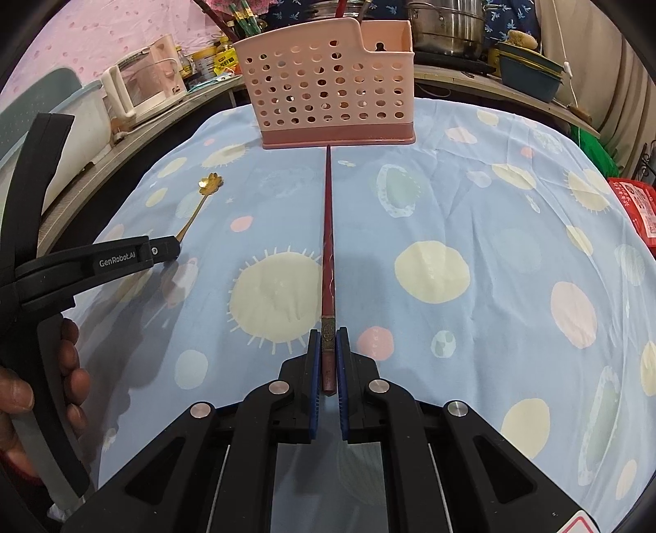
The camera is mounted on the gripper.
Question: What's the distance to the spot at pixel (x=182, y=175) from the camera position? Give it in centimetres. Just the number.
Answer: 27.8

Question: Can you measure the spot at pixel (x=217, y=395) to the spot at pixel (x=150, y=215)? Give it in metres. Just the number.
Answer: 0.232

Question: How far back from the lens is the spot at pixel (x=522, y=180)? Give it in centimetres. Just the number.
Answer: 18.4

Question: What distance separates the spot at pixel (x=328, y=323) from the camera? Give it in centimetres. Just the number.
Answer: 12.9

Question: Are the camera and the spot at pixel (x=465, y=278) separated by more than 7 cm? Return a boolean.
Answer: true

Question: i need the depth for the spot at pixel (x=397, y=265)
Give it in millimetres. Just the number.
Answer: 149

